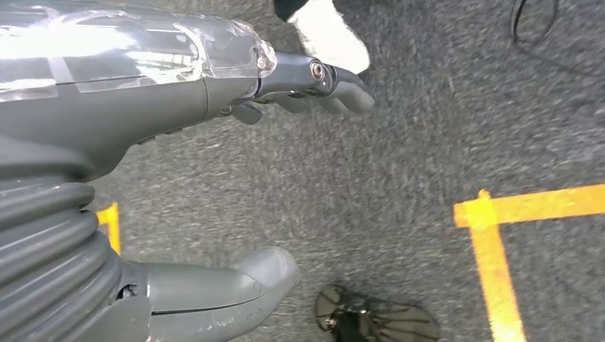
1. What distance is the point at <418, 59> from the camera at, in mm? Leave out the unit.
559
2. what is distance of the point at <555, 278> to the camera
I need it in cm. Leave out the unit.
44.2
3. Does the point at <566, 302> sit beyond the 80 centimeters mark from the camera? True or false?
False.
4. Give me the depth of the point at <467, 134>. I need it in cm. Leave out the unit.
51.1
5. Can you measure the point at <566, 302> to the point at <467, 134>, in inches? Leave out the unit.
11.0
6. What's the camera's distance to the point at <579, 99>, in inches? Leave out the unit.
18.0
